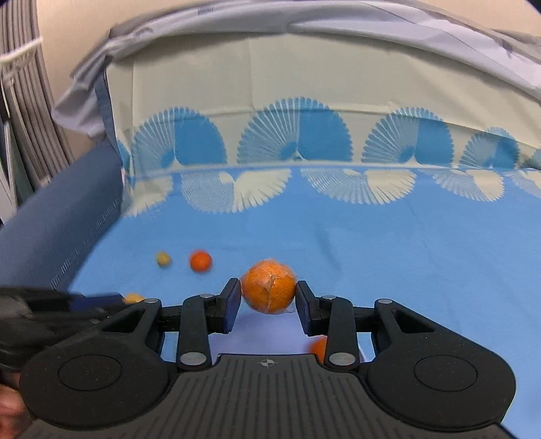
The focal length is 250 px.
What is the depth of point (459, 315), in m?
0.26
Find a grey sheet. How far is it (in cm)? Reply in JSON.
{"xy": [304, 26], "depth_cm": 42.8}
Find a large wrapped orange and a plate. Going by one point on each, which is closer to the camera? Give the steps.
Large wrapped orange: pixel (268, 289), depth ~ 13.9 cm
Plate: pixel (264, 332), depth ~ 29.7 cm
Compare the depths: 13.9 < 29.7
Closer: large wrapped orange
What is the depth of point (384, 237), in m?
0.40
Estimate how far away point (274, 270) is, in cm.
14.5
